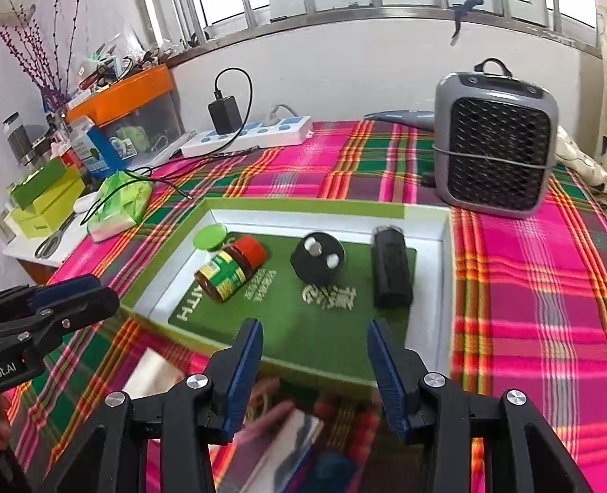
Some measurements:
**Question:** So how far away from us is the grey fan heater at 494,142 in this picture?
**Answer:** It's roughly 7.4 in from the lens.

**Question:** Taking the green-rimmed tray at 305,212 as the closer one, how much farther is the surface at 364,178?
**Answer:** Roughly 2.1 in.

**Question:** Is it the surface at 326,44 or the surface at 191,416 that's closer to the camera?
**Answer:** The surface at 191,416 is closest.

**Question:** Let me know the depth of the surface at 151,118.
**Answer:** Roughly 22.4 in.

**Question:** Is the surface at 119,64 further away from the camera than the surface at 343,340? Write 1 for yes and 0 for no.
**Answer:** 1

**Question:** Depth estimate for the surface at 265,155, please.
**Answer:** Roughly 17.0 in from the viewpoint.

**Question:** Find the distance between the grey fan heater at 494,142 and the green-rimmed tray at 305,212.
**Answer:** That's roughly 7.0 in.

